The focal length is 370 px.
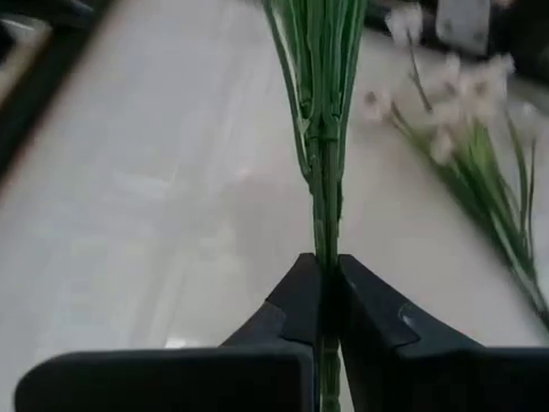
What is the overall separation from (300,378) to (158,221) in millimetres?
235

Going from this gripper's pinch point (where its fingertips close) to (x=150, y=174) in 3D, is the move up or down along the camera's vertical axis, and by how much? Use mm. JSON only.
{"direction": "up", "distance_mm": 42}

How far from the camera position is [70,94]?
0.281 m

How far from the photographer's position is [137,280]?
24.1cm

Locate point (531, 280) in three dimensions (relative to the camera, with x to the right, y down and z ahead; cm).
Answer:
(19.7, 5.7, 27.0)

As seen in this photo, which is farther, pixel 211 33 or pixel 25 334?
pixel 211 33

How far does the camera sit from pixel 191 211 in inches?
10.24

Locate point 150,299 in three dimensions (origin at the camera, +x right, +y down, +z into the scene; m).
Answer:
(-0.078, 0.059, 0.238)

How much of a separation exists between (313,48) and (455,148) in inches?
9.45

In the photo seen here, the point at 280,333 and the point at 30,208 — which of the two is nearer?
the point at 280,333

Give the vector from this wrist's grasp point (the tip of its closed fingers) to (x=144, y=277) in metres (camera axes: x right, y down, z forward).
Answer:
(-0.099, 0.026, 0.133)

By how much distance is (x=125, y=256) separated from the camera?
0.804ft

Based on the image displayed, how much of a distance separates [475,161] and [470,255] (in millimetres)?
74

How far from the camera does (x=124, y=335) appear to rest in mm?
229

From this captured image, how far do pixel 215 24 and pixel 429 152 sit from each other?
21.1cm

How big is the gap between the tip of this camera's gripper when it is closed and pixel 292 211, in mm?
161

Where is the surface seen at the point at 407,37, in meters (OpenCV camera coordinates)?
(0.123, -0.155, 0.334)

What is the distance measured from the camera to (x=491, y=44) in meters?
0.327

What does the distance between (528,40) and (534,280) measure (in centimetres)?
21.4

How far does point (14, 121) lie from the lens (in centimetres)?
26.3

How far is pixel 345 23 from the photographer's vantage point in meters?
0.093

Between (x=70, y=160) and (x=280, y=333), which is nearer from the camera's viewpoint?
(x=280, y=333)

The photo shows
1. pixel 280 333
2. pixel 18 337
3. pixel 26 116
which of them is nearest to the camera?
pixel 280 333

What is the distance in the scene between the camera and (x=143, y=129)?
27.7 cm

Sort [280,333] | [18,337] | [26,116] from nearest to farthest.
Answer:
[280,333] < [18,337] < [26,116]

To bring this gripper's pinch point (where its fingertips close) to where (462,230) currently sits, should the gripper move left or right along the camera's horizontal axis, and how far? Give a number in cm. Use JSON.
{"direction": "right", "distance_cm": 13.1}

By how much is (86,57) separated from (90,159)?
3.49 inches
